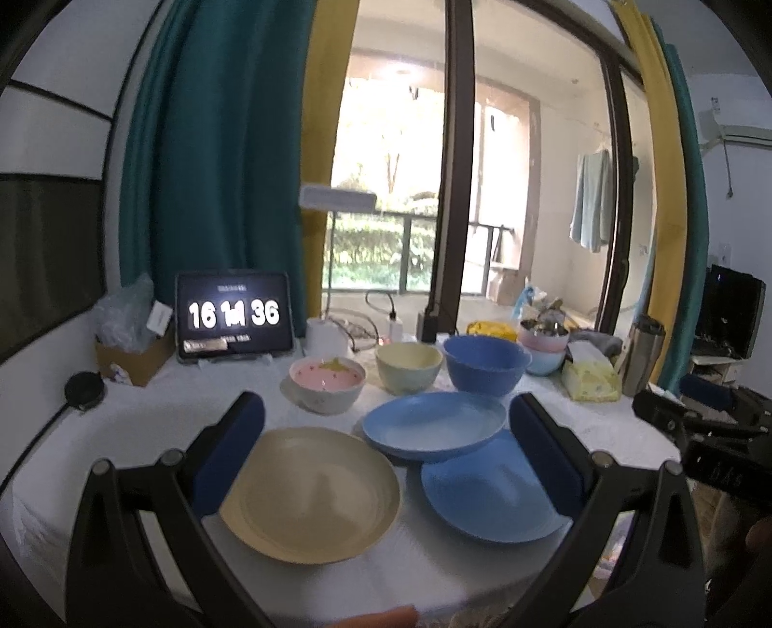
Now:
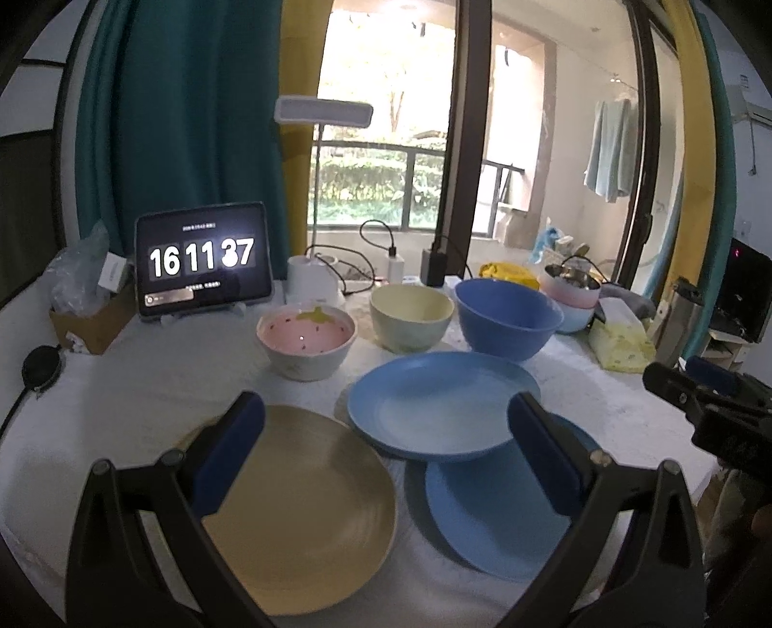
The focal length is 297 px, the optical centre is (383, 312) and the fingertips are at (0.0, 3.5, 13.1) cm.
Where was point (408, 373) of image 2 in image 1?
[408, 407]
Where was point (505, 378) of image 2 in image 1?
[485, 409]
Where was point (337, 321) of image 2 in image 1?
[350, 370]
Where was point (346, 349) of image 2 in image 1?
[358, 390]
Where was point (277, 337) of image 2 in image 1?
[304, 379]
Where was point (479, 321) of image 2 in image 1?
[462, 367]
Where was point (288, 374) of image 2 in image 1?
[312, 407]
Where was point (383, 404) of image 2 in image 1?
[390, 429]
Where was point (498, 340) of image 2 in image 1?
[478, 381]
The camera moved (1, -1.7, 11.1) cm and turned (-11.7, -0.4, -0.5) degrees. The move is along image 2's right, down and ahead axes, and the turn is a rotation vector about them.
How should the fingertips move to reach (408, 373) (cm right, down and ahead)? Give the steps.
Match in image 1: (408, 407)
Lens distortion: too large to triangulate
Depth ~ 34.5 cm
Right of the camera ~ 2.9 cm
Down from the camera ~ 7.3 cm
From the fingertips = (right, down, depth) - fingertips = (2.9, 7.3, 34.5) - (0.0, 3.5, 13.1) = (2.9, 3.8, 21.4) cm
Between the fingers? no
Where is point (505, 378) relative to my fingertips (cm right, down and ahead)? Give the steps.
Match in image 1: (485, 409)
Lens distortion: too large to triangulate
Depth ~ 31.9 cm
Right of the camera ~ 14.2 cm
Down from the camera ~ 7.7 cm
From the fingertips = (right, down, depth) - fingertips = (14.2, 7.7, 31.9) - (0.0, 3.5, 13.1) = (14.2, 4.2, 18.8) cm
Between the fingers? no
